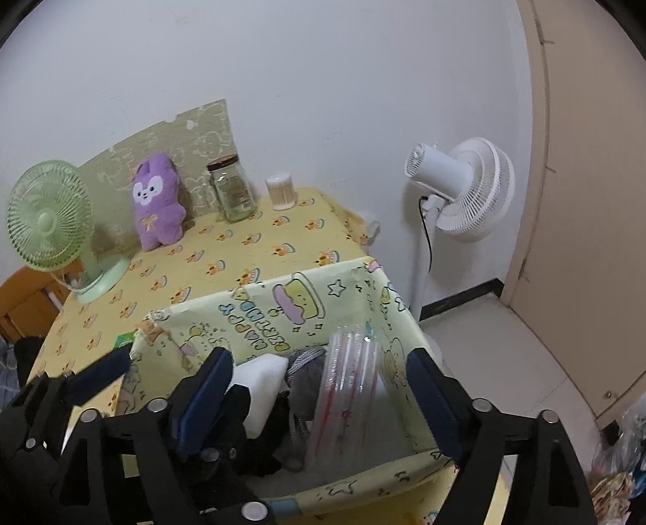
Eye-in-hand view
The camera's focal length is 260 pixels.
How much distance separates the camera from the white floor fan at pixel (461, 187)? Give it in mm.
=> The z-distance from the camera to the white floor fan at pixel (461, 187) is 560 mm.
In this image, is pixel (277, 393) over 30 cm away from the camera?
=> No.
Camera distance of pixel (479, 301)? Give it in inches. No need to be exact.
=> The distance between the lens and pixel (479, 301) is 47 in.
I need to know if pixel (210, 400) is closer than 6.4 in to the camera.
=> Yes.
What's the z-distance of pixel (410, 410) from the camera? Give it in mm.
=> The distance from the camera to pixel (410, 410) is 141 mm.
